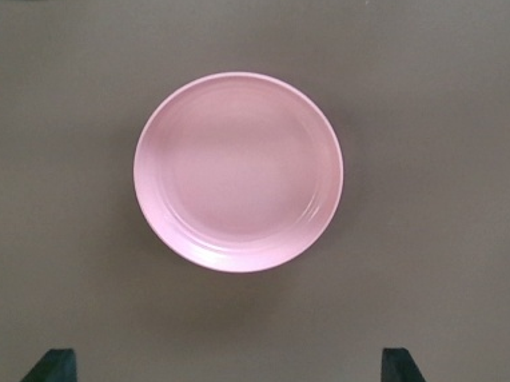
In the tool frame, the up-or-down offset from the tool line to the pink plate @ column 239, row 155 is 4.1 cm up.
